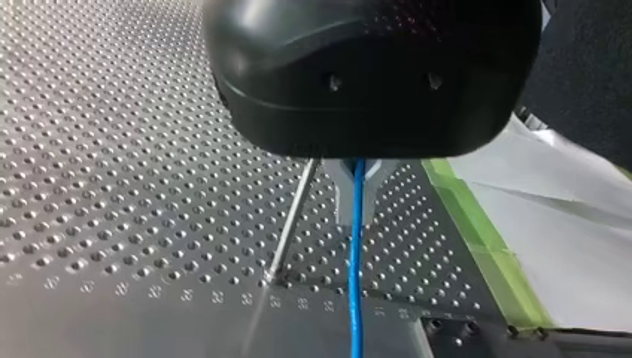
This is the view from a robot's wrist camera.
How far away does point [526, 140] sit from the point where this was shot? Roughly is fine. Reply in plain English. Roughly 79 cm from the viewpoint.
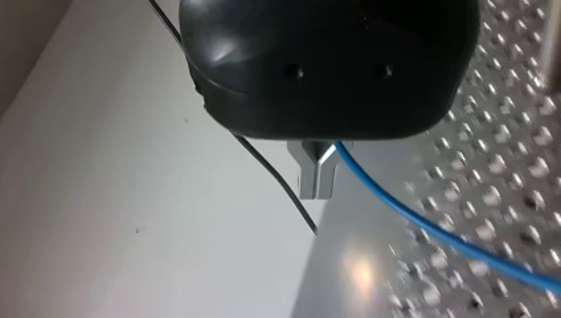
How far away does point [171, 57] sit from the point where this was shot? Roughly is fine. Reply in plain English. Roughly 161 cm from the viewpoint.
